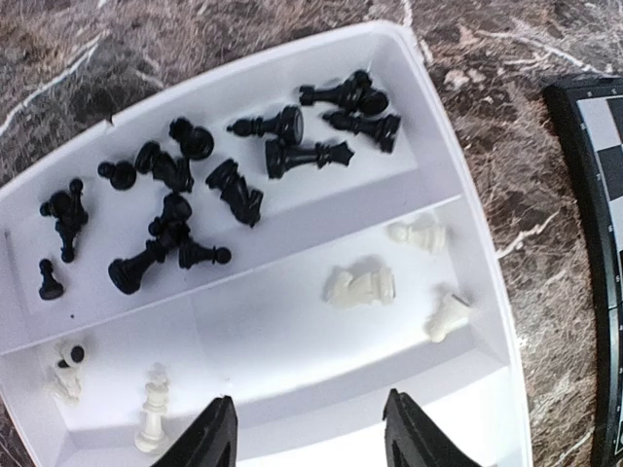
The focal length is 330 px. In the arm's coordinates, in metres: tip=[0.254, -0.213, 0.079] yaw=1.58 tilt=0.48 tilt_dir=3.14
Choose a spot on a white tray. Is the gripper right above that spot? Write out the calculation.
White tray: pixel (487, 370)
Spot straight below the gripper: (309, 354)
Gap right in the picture ≈ 0.081 m
Gap up in the picture ≈ -0.007 m
Picture right, in the arm's axes = (cos(yaw), sin(yaw)) = (cos(1.58), sin(1.58)) = (-0.009, 1.000)
Picture up, in the arm's axes = (-sin(yaw), cos(yaw)) = (-1.000, -0.009)
Move = gap right × picture right + gap up × picture up = 0.081 × (-0.009, 1.000) + (-0.007) × (-1.000, -0.009) = (0.006, 0.081) m
Target = tip + move = (0.254, -0.213) + (0.006, 0.081) = (0.260, -0.132) m
Distance to move = √(0.006² + 0.081²) = 0.081 m
Lined up (within 0.02 m)? 0.081 ≥ 0.02, so no
